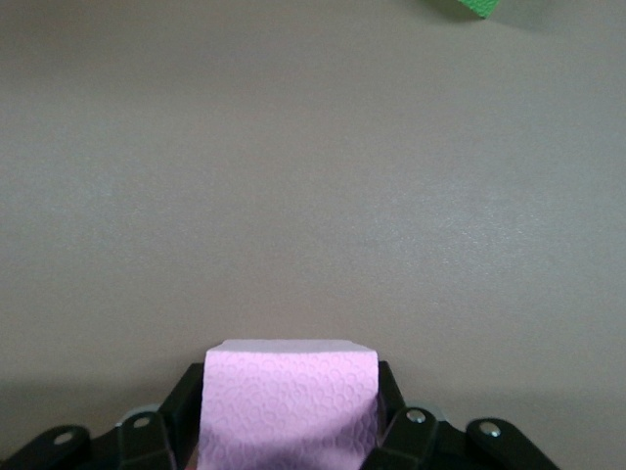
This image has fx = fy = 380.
Give the 3D distance separating the surface at (201, 436) and the surface at (27, 390). Approx. 0.108 metres
Please compute the straight-line distance between the surface at (105, 352) and the surface at (488, 355). Approx. 0.191 metres
Compute the depth of the surface at (592, 272) in camera coordinates. Approx. 0.207 metres
What depth does the camera see the surface at (473, 97) at? Approx. 0.222 metres
The surface at (592, 272) from the surface at (473, 97), distance? Approx. 0.119 metres
At what distance from the camera does the surface at (27, 390) appear? Approx. 0.175 metres
Work out how far the surface at (201, 436) is from the camera's viewpoint. Approx. 0.126 metres
Let me know the depth of the surface at (105, 352). Approx. 0.181 metres
